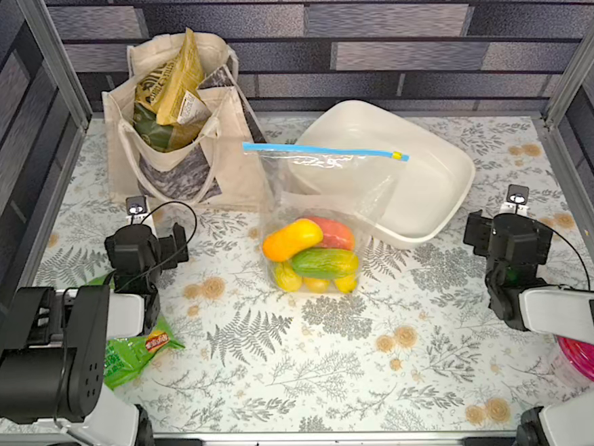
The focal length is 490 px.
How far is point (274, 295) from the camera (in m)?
0.939
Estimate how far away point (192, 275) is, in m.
0.963
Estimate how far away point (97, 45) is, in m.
1.110
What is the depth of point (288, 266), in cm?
90.2
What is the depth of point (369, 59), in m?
1.157
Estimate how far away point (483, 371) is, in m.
0.848
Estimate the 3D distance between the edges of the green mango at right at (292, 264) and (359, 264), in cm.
11.9
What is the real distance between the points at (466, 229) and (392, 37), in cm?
46.2
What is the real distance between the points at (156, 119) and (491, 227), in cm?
59.9
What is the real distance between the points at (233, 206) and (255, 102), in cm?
32.0
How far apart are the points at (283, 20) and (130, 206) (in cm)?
52.0
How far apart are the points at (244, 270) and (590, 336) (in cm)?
60.3
